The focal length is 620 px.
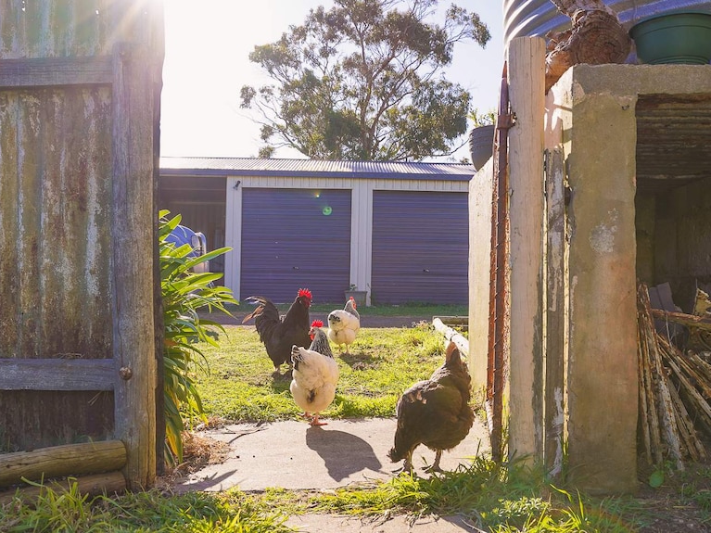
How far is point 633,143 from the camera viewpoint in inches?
132

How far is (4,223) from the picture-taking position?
341 cm

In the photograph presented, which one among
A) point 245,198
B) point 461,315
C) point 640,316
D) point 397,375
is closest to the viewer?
point 640,316

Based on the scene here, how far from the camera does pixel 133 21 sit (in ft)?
11.0

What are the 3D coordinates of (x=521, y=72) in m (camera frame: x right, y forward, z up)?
(0.92, 3.45, 1.08)

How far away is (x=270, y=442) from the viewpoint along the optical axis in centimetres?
458

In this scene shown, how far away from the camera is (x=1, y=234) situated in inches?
134

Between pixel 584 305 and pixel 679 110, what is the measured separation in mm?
1282

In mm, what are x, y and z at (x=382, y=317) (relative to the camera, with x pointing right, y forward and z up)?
(613, 14134, -1162)

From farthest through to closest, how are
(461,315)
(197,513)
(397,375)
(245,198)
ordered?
(245,198) > (461,315) > (397,375) > (197,513)

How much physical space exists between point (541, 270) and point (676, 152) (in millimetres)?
1903

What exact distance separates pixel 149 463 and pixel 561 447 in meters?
2.24

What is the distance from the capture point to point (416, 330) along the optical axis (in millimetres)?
10846

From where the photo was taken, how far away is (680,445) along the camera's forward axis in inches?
148

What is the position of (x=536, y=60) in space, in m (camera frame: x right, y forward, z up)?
(1.00, 3.44, 1.14)

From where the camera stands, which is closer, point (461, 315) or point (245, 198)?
point (461, 315)

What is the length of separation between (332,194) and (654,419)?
565 inches

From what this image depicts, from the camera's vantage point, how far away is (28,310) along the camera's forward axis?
11.3 feet

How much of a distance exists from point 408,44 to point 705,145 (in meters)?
27.3

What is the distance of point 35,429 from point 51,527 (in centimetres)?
86

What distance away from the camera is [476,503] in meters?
3.19

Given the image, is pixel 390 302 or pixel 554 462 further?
pixel 390 302

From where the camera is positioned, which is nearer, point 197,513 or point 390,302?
point 197,513
